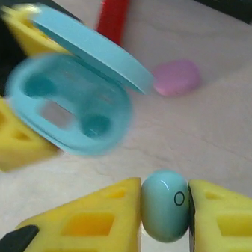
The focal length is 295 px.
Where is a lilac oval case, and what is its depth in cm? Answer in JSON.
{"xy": [176, 77], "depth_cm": 35.7}
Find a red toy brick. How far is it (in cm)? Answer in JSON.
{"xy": [117, 1], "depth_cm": 44.0}
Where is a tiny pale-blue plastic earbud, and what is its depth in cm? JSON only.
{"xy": [164, 209], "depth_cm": 8.4}
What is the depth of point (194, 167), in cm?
32.4
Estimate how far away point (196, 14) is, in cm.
43.2
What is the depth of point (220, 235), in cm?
6.0
